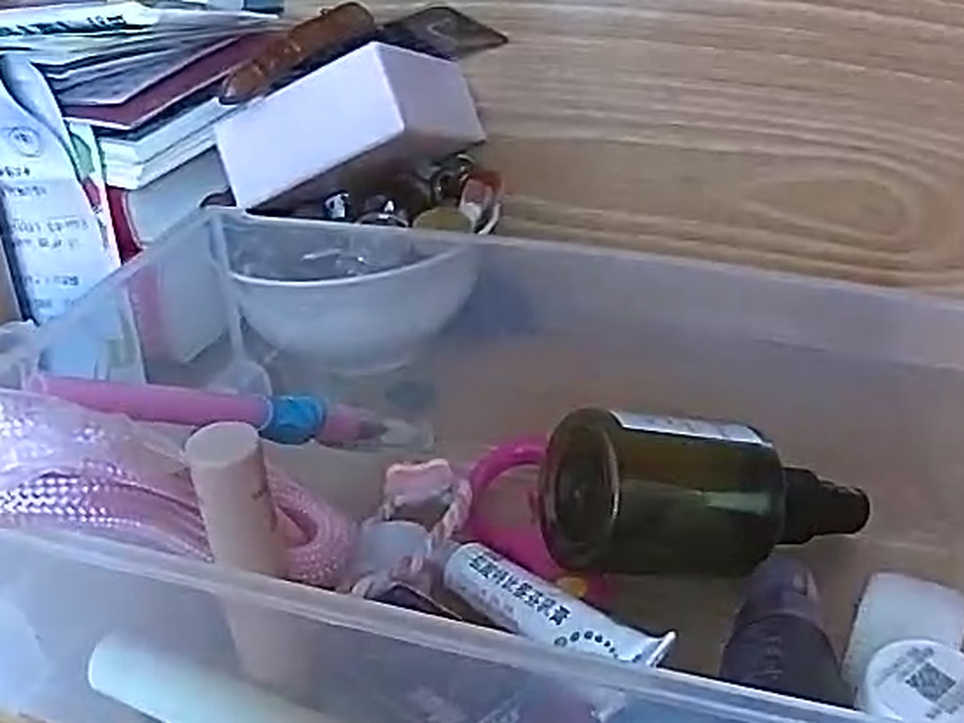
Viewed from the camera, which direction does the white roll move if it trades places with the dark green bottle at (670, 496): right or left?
Left.
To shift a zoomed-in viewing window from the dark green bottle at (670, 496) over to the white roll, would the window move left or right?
Right.
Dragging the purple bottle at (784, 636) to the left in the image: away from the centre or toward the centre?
Toward the centre.
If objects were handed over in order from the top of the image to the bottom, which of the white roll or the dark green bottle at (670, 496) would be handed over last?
The white roll.
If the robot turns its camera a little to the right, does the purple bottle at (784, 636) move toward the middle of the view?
Yes.
